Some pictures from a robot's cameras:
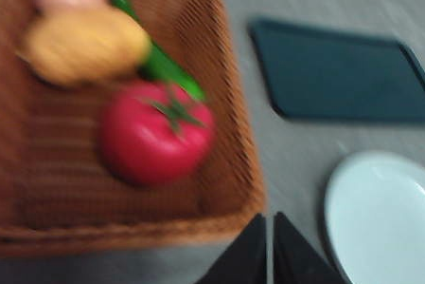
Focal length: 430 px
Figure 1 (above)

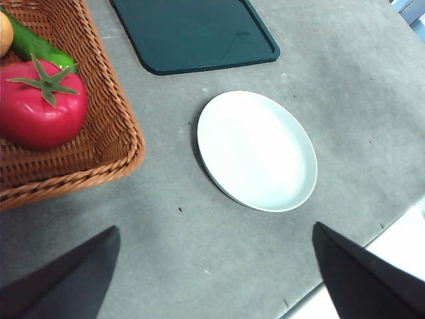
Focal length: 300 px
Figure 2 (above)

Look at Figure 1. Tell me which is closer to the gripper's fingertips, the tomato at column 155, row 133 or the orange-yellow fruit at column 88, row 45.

the tomato

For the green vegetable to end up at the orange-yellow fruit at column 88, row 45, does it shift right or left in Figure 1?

left

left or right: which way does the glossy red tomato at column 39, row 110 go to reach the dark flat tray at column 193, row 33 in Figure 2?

right

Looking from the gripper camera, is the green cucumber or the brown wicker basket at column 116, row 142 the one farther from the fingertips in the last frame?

the green cucumber

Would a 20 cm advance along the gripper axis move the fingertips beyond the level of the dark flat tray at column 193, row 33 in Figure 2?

no

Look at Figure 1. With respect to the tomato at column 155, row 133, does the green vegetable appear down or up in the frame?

up

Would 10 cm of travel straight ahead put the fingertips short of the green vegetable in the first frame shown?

yes

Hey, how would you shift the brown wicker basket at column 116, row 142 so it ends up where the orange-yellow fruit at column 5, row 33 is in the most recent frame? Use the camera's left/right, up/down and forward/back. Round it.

left 11 cm, up 11 cm, back 0 cm

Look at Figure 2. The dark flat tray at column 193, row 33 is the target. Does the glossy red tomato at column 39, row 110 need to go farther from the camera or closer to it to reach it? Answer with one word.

farther

